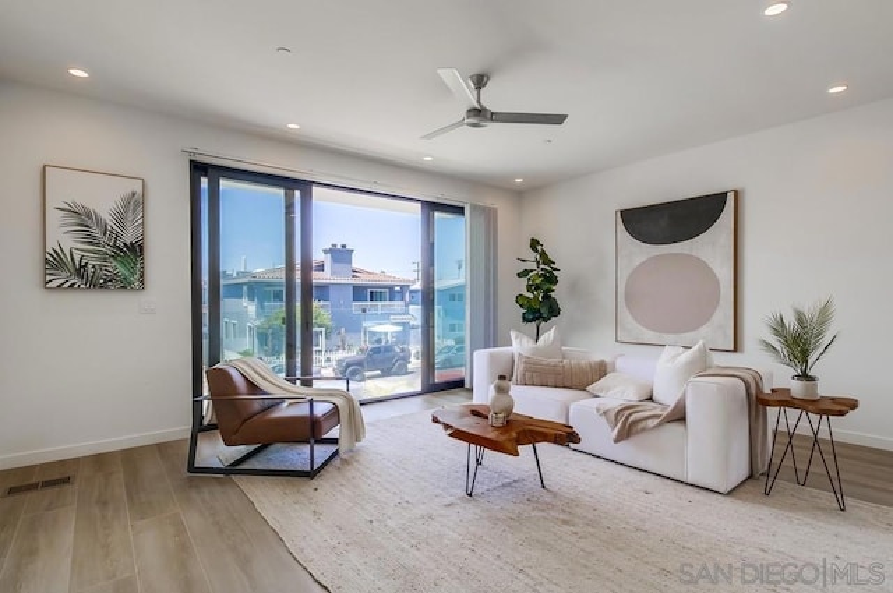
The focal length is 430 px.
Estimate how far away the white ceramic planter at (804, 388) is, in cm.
261.5
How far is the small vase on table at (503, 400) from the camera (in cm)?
271.3
